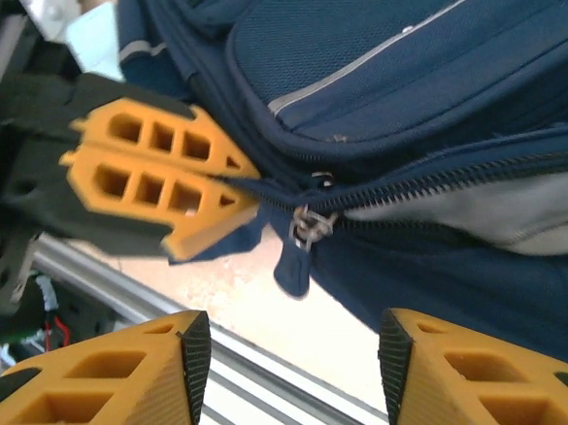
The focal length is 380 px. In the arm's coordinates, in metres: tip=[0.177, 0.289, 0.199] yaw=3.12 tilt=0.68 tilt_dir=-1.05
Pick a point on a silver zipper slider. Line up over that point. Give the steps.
Silver zipper slider: pixel (311, 226)
Spot straight below the gripper: (401, 265)
Offset right in the picture: about -0.008 m
Offset up in the picture: about 0.025 m
Picture right, in the arm's axes = (cos(yaw), sin(yaw)) = (cos(3.12), sin(3.12)) = (-1.000, 0.022)
Picture up, in the arm's axes = (-sin(yaw), cos(yaw)) = (-0.022, -1.000)
Move = offset right * picture right + offset up * picture up = -0.008 * (-1.000, 0.022) + 0.025 * (-0.022, -1.000) = (0.007, -0.025) m
New position = tip + move = (0.177, 0.289) + (0.007, -0.025) = (0.184, 0.264) m
Length of the move = sqrt(0.007^2 + (-0.025)^2) = 0.026 m
Lined up before moving (within 0.02 m)? 0.026 >= 0.02, so no
